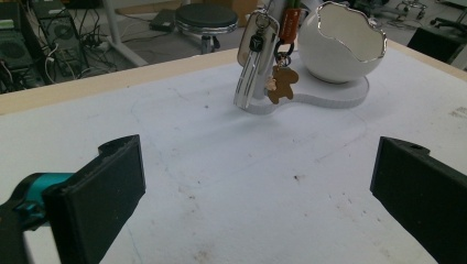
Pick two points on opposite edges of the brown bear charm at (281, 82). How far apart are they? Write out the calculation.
Real span ≈ 4.9 cm
Edges: (275, 104), (286, 67)
Span in the image = √((286 - 275)² + (104 - 67)²) = 39 px
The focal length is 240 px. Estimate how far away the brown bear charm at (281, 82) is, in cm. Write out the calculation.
Distance = focal length × real span / span in the image = 240 × 4.9 / 39 = 30.2 cm
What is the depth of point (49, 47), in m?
1.261
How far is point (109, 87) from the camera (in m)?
0.358
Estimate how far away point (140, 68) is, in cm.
42.7
